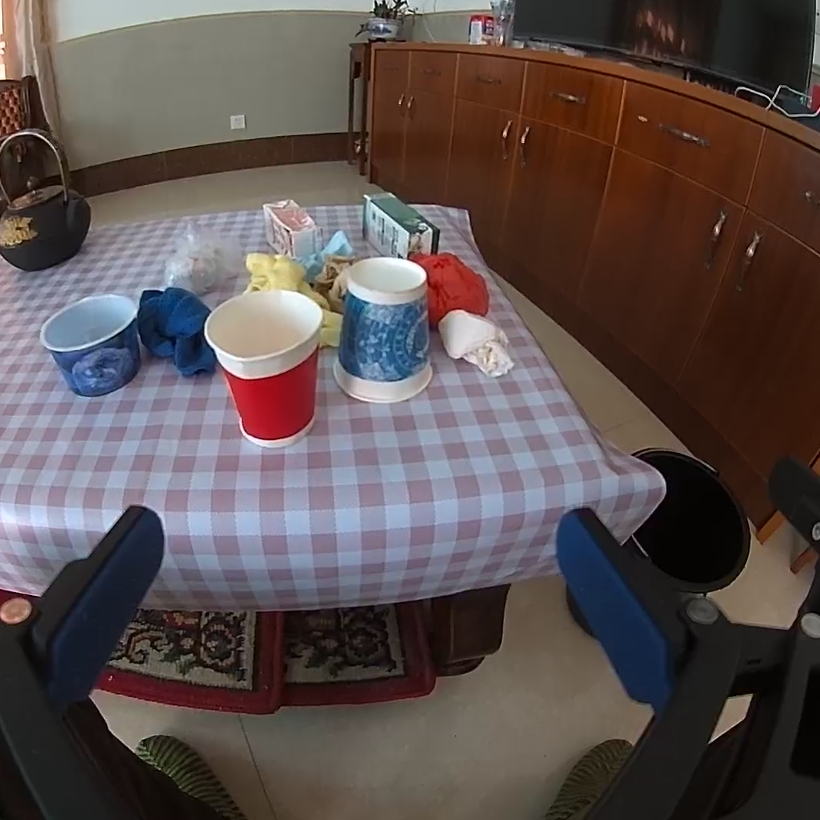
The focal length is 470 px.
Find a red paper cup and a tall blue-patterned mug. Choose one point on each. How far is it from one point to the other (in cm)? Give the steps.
Red paper cup: pixel (264, 336), depth ≈ 25.9 cm
Tall blue-patterned mug: pixel (383, 364), depth ≈ 31.3 cm
Gap across the image ≈ 7.2 cm
Depth gap = 31.3 - 25.9 = 5.4 cm
Distance = sqrt(gap across the image^2 + depth gap^2) = sqrt(7.2^2 + 5.4^2) = 9.0 cm
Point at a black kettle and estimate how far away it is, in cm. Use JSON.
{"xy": [43, 226], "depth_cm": 47.8}
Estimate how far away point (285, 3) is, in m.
1.993
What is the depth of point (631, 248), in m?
0.939
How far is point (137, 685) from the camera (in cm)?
43.8
